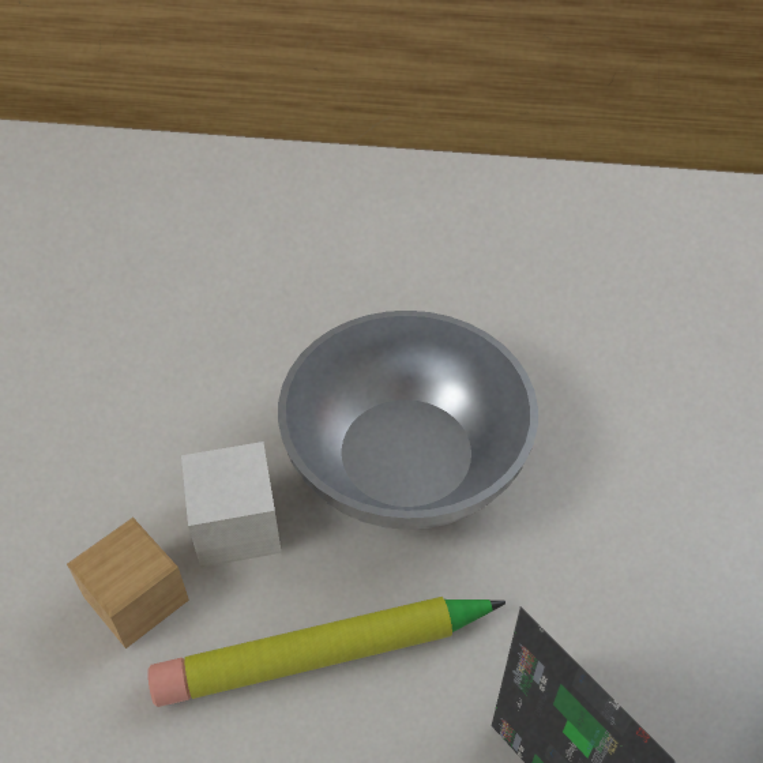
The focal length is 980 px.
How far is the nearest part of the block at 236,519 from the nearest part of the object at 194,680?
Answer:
Around 0.036 m.
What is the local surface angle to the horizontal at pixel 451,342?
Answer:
Around 71°.
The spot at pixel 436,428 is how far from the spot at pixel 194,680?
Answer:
Around 0.138 m.
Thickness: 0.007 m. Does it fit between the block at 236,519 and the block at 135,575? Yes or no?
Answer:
Yes.
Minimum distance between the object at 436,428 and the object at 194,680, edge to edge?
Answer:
Around 0.024 m.
